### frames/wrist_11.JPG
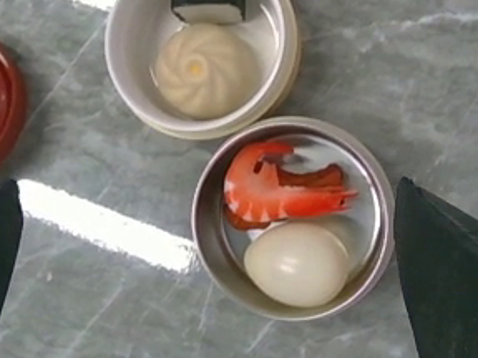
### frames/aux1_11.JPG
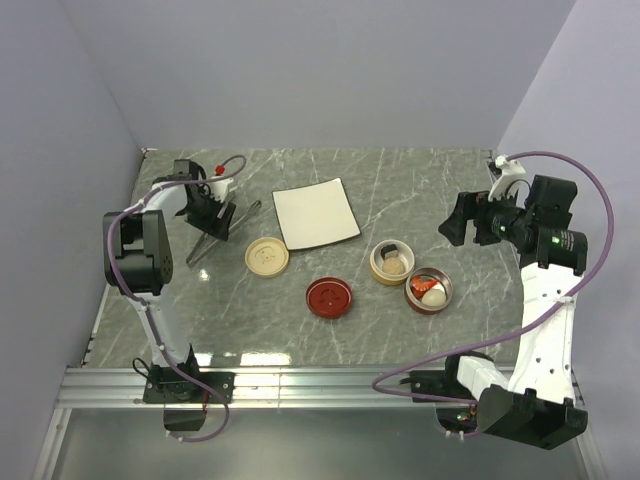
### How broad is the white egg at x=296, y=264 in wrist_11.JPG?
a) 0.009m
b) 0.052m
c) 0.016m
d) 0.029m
b)

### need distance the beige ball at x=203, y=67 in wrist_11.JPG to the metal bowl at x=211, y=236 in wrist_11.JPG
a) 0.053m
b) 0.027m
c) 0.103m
c)

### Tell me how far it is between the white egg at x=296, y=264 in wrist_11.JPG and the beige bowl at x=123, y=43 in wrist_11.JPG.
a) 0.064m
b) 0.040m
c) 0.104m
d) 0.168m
d)

